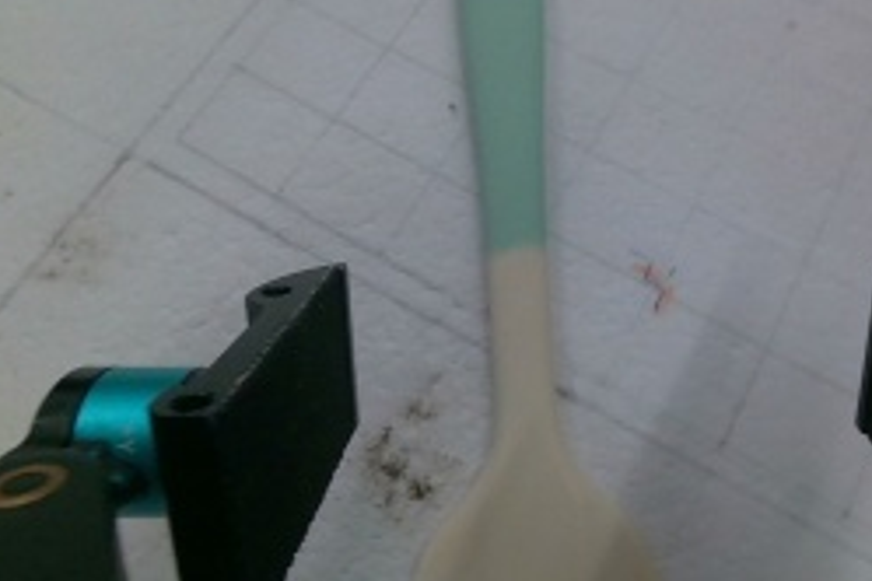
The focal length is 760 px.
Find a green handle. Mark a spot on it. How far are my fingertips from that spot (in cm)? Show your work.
Where the fingertips would meet: at (600, 326), depth ≈ 11.4 cm
Green handle: at (502, 22), depth ≈ 16.2 cm
Ahead = object depth - fingertip depth = 16.2 - 11.4 = 4.8 cm
Right of the fingertips ≈ -1.7 cm
Down from the fingertips ≈ -6.2 cm
Straight-line distance = √(ahead² + right² + down²) = √(4.8² + (-1.7)² + (-6.2)²) = 8.0 cm
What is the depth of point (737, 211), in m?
0.15
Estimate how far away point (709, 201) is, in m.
0.15
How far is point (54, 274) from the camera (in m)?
0.14
